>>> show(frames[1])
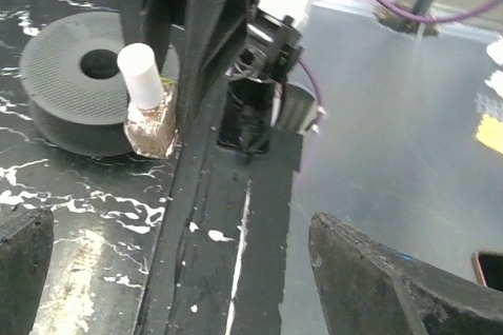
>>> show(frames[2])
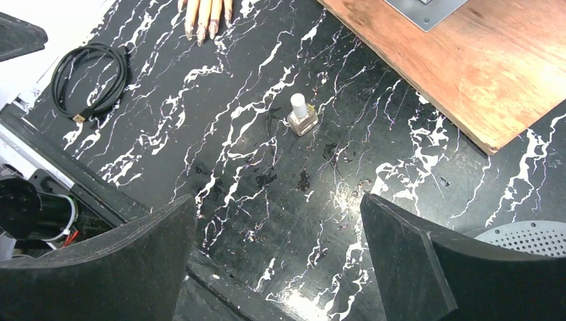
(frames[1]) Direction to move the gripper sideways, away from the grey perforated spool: right.
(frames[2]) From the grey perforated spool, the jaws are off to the left as seen in the photo.
